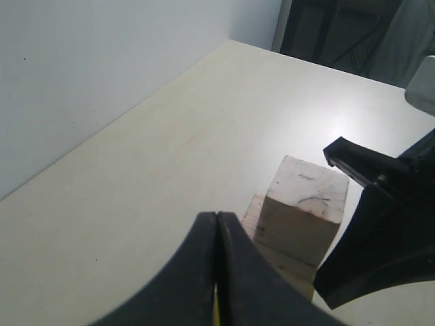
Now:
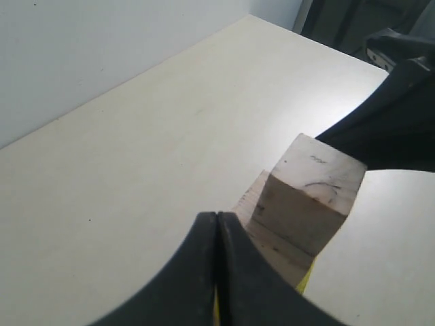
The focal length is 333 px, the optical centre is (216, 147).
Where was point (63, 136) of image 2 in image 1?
[64, 179]
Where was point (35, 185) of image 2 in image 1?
[41, 229]
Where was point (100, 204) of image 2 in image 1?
[107, 240]
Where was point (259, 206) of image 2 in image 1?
[259, 227]
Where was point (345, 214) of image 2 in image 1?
[338, 223]
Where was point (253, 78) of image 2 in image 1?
[240, 100]
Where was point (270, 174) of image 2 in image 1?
[266, 196]
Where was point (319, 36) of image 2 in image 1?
[299, 49]
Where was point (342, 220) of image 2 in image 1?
[336, 228]
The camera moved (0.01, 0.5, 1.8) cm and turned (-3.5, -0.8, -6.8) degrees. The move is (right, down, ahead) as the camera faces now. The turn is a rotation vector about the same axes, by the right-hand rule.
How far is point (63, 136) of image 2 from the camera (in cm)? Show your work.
Same point in image 1: (64, 179)
Lens distortion: small
With the camera's turn undone = (64, 179) rotated by (3.5, 0.8, 6.8) degrees = (68, 141)
Parallax in x = 68 - 63 = 5 px, too small to triangulate
Estimated depth ~ 47.1 cm
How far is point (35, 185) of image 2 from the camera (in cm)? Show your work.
Same point in image 1: (41, 229)
Lens distortion: small
With the camera's turn undone = (41, 229) rotated by (3.5, 0.8, 6.8) degrees = (42, 187)
Parallax in x = 42 - 35 = 7 px, too small to triangulate
Estimated depth ~ 40.6 cm
